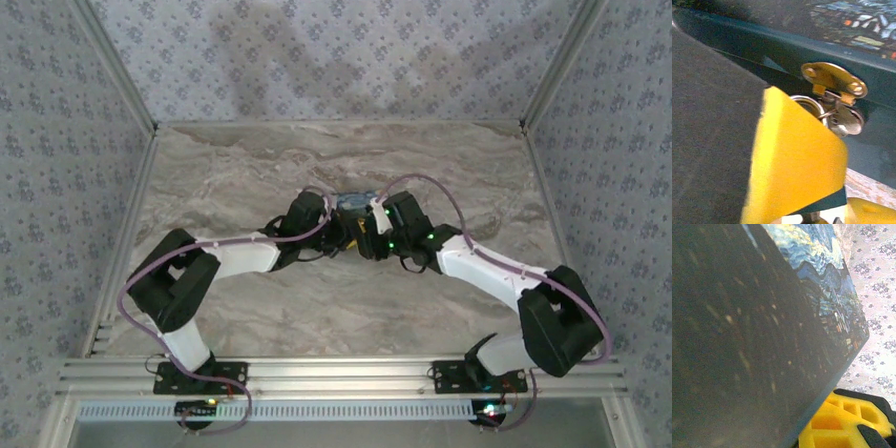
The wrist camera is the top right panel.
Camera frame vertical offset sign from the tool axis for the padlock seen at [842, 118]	up
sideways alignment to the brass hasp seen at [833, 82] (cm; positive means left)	-0.7
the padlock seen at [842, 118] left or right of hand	right
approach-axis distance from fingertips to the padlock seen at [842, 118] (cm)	1.9
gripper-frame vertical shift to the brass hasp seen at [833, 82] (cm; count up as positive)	4.7
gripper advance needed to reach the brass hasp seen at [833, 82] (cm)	1.6
